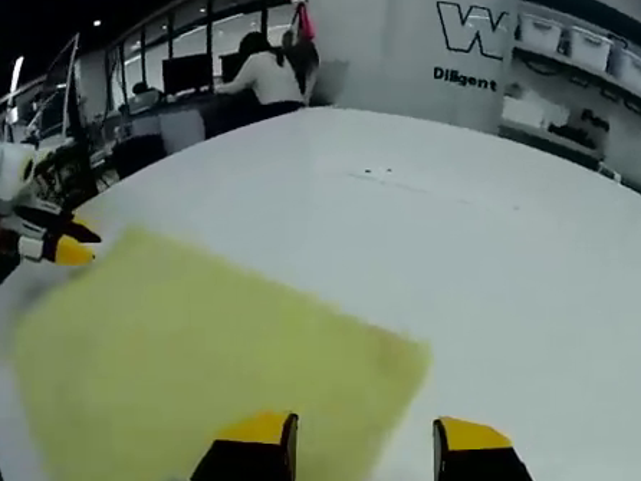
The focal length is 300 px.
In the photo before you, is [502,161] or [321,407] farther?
[502,161]

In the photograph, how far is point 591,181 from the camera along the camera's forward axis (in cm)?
54.3

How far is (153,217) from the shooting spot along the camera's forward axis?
14.60 inches

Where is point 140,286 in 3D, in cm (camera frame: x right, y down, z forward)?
(-17.2, 3.7, 24.9)

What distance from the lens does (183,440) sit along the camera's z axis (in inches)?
5.25

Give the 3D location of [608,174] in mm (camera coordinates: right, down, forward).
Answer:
(1536, -443, 1072)

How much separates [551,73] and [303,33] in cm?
200.2

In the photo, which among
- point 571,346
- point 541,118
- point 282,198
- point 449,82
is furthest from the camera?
point 449,82

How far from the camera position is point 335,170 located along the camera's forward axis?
469mm

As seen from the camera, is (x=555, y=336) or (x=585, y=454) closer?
(x=585, y=454)

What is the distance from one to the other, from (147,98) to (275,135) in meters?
3.138

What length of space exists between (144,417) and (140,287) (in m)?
0.136

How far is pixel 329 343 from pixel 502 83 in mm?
1977

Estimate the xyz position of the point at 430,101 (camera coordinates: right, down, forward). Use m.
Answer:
(0.874, -1.205, 2.250)

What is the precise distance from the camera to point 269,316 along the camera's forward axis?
215mm

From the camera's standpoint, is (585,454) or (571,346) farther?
(571,346)

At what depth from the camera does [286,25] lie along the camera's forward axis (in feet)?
9.434

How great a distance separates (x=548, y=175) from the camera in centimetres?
51.9

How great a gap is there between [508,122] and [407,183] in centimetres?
162.8

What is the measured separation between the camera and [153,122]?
82.66 inches

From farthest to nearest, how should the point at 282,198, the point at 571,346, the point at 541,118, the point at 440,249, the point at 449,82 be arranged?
the point at 449,82 > the point at 541,118 > the point at 282,198 > the point at 440,249 > the point at 571,346

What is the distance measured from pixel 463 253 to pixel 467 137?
0.615 m

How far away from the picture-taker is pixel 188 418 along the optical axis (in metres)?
0.146
